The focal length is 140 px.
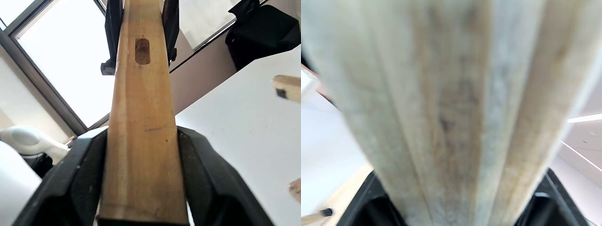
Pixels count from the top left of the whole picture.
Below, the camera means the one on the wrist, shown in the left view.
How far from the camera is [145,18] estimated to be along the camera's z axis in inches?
4.96

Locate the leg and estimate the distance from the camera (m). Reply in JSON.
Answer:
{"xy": [140, 117], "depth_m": 0.087}

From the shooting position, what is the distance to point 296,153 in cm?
23.0

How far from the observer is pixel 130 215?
0.066m

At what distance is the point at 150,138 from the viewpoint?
81mm

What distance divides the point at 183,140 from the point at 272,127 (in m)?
0.340

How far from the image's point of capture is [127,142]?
7.9cm

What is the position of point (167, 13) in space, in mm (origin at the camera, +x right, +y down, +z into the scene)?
(18, -95, 126)

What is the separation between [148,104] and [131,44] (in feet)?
0.180

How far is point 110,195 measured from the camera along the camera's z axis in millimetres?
70

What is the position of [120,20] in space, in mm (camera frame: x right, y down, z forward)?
(-25, -95, 135)

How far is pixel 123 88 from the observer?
95mm

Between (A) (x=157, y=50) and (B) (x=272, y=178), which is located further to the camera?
(B) (x=272, y=178)

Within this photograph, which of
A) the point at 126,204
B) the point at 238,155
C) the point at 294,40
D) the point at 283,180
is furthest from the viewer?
the point at 294,40

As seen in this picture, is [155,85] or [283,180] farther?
[283,180]

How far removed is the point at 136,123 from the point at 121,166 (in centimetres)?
2.5

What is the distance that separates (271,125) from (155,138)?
358 mm

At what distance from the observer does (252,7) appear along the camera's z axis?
1057mm
